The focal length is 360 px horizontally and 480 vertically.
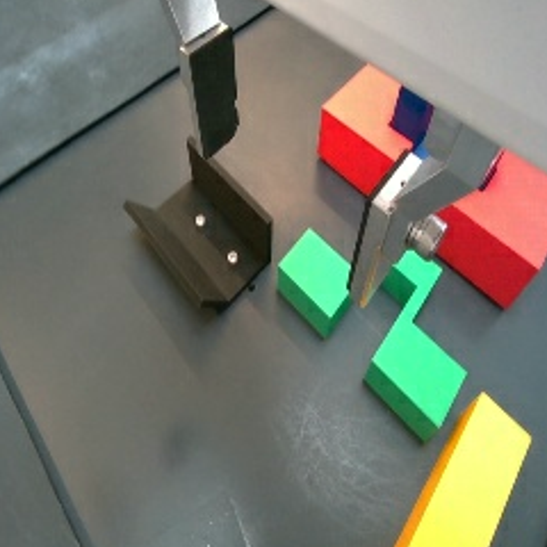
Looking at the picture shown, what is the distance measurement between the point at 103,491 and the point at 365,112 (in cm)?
35.9

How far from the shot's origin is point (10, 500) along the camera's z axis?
23.9 cm

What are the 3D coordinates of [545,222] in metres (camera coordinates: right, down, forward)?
(0.240, -0.034, 0.317)

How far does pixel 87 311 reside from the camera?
0.332 metres

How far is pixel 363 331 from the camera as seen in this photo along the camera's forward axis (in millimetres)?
328

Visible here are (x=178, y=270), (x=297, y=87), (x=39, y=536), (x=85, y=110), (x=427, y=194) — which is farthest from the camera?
(x=297, y=87)

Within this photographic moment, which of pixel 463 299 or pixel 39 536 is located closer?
pixel 39 536

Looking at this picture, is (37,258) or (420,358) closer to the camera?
(420,358)

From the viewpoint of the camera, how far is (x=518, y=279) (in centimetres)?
31.2

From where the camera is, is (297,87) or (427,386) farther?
(297,87)

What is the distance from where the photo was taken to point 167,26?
485mm

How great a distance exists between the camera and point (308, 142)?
43.9 cm

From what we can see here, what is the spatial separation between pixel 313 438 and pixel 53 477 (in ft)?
0.674

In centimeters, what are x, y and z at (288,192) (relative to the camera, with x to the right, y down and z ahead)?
(1.7, -6.8, 40.3)

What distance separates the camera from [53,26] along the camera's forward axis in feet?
1.344

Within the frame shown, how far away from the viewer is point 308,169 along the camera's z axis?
0.419 metres

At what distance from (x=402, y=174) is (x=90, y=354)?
297 mm

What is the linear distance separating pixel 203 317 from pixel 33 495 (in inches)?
6.40

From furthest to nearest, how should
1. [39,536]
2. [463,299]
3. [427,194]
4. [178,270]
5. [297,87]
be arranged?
[297,87] > [463,299] > [178,270] > [39,536] > [427,194]

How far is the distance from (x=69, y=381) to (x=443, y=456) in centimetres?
30.9

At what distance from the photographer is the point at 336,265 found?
325mm

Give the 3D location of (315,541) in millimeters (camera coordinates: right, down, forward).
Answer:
(30, 145, 255)

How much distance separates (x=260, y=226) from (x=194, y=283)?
72mm
